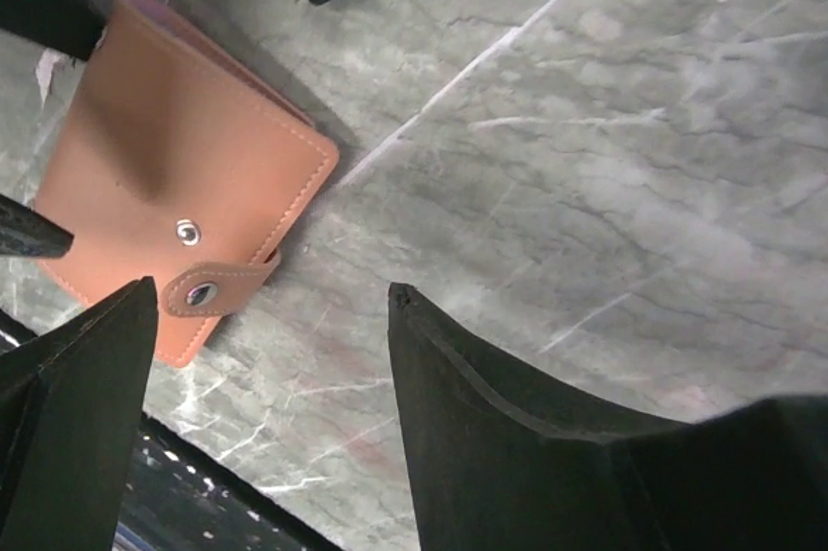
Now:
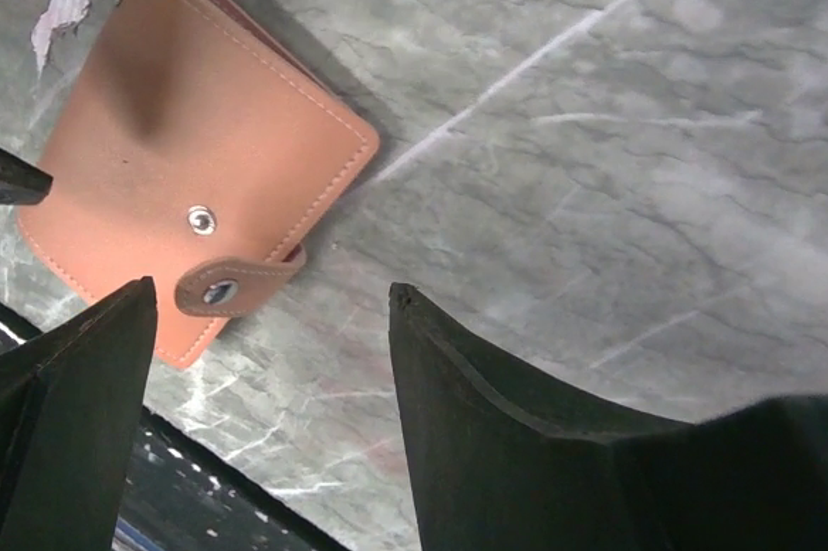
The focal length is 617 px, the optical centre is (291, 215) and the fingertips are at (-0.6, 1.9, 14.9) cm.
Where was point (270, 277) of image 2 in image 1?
[246, 278]
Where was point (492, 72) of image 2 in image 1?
[432, 85]
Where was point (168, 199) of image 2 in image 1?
[156, 215]
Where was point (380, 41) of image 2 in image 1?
[335, 62]
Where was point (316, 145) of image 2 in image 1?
[284, 160]
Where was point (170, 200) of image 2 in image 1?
[159, 216]
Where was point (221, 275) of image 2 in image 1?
[201, 278]
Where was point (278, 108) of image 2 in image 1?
[247, 129]
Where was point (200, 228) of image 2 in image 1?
[187, 239]
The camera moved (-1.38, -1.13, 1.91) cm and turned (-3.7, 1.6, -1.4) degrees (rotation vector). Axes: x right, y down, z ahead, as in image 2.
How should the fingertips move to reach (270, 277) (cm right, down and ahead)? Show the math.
Same point in image 1: (246, 278)
Lens distortion: small
With the camera's turn undone = (246, 278) rotated by (3.7, -1.6, 1.4) degrees = (228, 237)
Disparity in x = 228 - 270 = -42 px
Pixels from centre = 228 - 291 = -63 px
Depth = (focal length · move right - pixels from centre · move ahead) / disparity = (617 · (-1.38) - (-63) · 1.91) / (-42) = (-851.46 - (-120.33)) / (-42) = -731.13 / (-42) = 17.4 cm
Right of the camera = (x - centre x) · depth / focal length = (270 - 291) · 17.4 / 617 = -0.6 cm
Down from the camera = (y - centre y) · depth / focal length = (277 - 215) · 17.4 / 617 = 1.7 cm
From the fingertips = (right, down, depth) - fingertips = (-0.6, 1.7, 17.4) - (-0.6, 1.9, 14.9) = (0.0, -0.2, 2.5) cm
Between the fingers? no
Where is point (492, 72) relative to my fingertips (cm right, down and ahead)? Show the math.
Same point in image 1: (432, 85)
Lens distortion: small
With the camera's turn undone = (432, 85) rotated by (3.7, -1.6, 1.4) degrees = (420, 47)
Disparity in x = 420 - 492 = -72 px
Pixels from centre = 420 - 291 = 129 px
Depth = (focal length · move right - pixels from centre · move ahead) / disparity = (617 · (-1.38) - 129 · 1.91) / (-72) = (-851.46 - 246.39) / (-72) = -1097.85 / (-72) = 15.2 cm
Right of the camera = (x - centre x) · depth / focal length = (492 - 291) · 15.2 / 617 = 5.0 cm
Down from the camera = (y - centre y) · depth / focal length = (72 - 215) · 15.2 / 617 = -3.5 cm
From the fingertips = (right, down, depth) - fingertips = (5.0, -3.5, 15.2) - (-0.6, 1.9, 14.9) = (5.6, -5.4, 0.3) cm
Between the fingers? no
